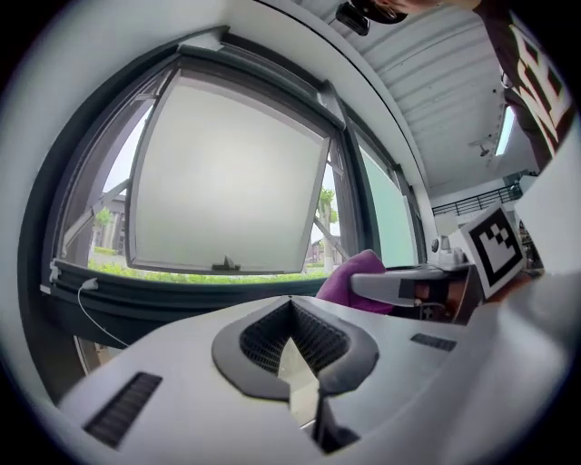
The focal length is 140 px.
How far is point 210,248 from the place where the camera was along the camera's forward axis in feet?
1.595

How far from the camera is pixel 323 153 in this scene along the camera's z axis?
0.671m

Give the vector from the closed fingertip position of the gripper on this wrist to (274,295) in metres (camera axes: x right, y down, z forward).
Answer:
(-0.037, 0.068, 0.133)

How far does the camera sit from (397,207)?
120.8 centimetres

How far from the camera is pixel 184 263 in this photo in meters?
0.438

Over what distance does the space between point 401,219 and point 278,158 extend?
4.766ft

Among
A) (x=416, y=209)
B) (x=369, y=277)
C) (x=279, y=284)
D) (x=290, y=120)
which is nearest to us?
(x=369, y=277)

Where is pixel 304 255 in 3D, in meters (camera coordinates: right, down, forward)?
(0.076, 0.131, 0.716)

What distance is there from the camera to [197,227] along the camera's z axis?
0.452m

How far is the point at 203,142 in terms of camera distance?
406 millimetres

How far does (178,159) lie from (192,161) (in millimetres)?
54

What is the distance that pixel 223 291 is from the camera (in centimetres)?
19.8

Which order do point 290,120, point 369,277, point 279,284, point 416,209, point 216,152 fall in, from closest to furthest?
point 369,277 → point 279,284 → point 216,152 → point 290,120 → point 416,209

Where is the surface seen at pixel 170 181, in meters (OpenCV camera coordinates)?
(-0.421, -0.176, 0.376)

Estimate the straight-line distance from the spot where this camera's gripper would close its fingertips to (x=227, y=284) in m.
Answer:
0.148

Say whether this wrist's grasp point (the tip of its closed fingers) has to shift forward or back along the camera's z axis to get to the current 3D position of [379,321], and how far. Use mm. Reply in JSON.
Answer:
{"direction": "back", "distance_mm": 50}

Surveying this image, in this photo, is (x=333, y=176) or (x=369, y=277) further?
(x=333, y=176)

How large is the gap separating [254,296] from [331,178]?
0.624m

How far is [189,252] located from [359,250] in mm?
628

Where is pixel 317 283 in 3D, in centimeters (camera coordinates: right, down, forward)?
(6.4, 12.4, 30.8)

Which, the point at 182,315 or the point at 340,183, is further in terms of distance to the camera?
the point at 340,183

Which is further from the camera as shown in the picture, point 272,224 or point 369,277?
point 272,224

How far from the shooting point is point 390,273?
0.115 metres

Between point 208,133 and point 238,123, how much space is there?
0.126 meters

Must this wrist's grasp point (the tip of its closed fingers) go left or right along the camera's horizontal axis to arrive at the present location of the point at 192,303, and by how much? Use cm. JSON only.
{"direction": "left", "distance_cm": 15.3}

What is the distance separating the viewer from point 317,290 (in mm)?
302

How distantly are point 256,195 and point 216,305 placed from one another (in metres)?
0.452
